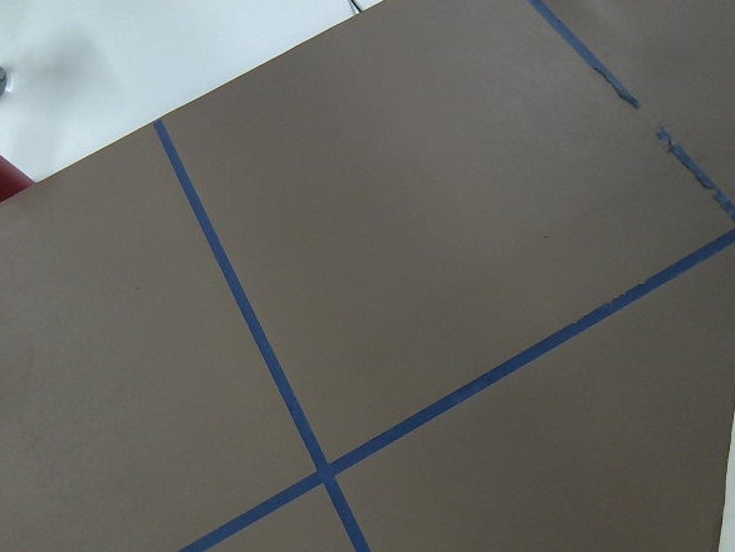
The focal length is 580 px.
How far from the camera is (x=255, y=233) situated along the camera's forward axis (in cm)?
54.8

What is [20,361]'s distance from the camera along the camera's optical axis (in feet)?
1.75

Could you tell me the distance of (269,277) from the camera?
1.735 ft

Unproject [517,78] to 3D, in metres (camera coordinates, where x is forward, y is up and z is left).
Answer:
(0.570, 0.192, -0.145)

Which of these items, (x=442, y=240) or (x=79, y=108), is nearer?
(x=442, y=240)

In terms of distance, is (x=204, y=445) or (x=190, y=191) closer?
(x=204, y=445)

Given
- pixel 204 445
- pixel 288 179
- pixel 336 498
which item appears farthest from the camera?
pixel 288 179

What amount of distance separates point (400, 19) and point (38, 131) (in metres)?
0.49

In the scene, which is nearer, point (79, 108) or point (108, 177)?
point (108, 177)

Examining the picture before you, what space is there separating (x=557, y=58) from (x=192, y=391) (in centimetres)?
46.3

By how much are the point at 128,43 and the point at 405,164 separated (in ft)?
1.60

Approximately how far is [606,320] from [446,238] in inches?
5.85

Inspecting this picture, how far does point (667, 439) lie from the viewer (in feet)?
1.42

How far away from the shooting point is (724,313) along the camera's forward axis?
0.46m

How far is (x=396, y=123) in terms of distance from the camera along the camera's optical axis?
1.873 feet

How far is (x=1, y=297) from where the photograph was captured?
560mm

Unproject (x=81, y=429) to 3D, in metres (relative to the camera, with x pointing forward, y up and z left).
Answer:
(0.500, -0.132, 0.246)

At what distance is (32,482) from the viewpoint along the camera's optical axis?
0.49m

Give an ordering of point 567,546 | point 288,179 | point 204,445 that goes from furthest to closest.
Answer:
point 288,179
point 204,445
point 567,546

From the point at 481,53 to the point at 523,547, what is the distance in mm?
451

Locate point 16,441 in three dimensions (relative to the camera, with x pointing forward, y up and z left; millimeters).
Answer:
(504, -144, 304)

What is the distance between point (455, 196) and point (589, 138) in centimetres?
13.4

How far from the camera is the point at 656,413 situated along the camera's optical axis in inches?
17.38
